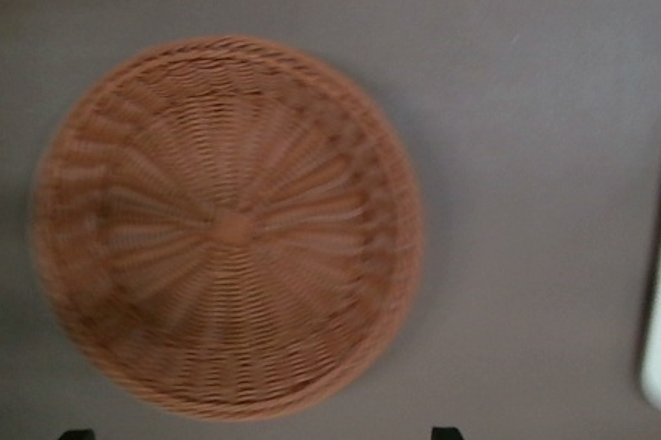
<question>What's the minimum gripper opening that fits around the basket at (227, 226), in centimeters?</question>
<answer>My estimate is 29.0 cm.</answer>
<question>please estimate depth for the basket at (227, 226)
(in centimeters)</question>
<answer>Approximately 48.2 cm.</answer>
